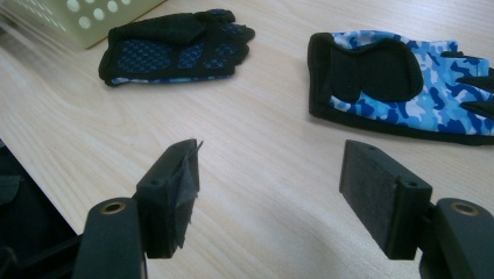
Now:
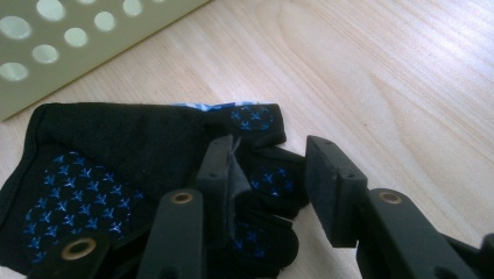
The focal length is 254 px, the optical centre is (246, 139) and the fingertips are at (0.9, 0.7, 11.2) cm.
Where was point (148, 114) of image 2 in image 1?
[166, 17]
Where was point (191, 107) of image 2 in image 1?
[187, 12]
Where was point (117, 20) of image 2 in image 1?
out of view
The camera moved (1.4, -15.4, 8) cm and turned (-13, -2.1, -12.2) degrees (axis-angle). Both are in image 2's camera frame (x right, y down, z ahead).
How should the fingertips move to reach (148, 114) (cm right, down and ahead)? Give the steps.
Match in image 1: (166, 17)
Lens distortion: small
Without the rotation = (166, 17) rotated by (13, 2.1, 12.2) degrees = (202, -79)
Shift in y = -79 - 114 = -193 px
Pixels from centre = -79 - 139 = -218 px
Depth = (focal length · move down - pixels from centre · move ahead) / shift = (254 · (-15.4) - (-218) · 8) / (-193) = (-3911.6 - (-1744)) / (-193) = -2167.6 / (-193) = 11.2 cm
Right of the camera = (x - centre x) · depth / focal length = (148 - 246) · 11.2 / 254 = -4.3 cm
Down from the camera = (y - centre y) · depth / focal length = (114 - 139) · 11.2 / 254 = -1.1 cm
Offset = (right, down, depth) - fingertips = (-4.3, -1.1, 11.2) - (0.9, 0.7, 11.2) = (-5.2, -1.8, 0.0) cm
Is that point where the fingertips would close? no
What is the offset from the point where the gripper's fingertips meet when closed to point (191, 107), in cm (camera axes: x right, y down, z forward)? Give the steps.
Match in image 1: (187, 12)
Lens distortion: small
Without the rotation = (187, 12) rotated by (13, 2.1, 12.2) degrees = (227, -80)
Shift in y = -80 - 107 = -187 px
Pixels from centre = -80 - 139 = -219 px
Depth = (focal length · move down - pixels from centre · move ahead) / shift = (254 · (-15.4) - (-219) · 8) / (-187) = (-3911.6 - (-1752)) / (-187) = -2159.6 / (-187) = 11.5 cm
Right of the camera = (x - centre x) · depth / focal length = (191 - 246) · 11.5 / 254 = -2.5 cm
Down from the camera = (y - centre y) · depth / focal length = (107 - 139) · 11.5 / 254 = -1.4 cm
Offset = (right, down, depth) - fingertips = (-2.5, -1.4, 11.5) - (0.9, 0.7, 11.2) = (-3.4, -2.1, 0.3) cm
Is that point where the fingertips would close? no
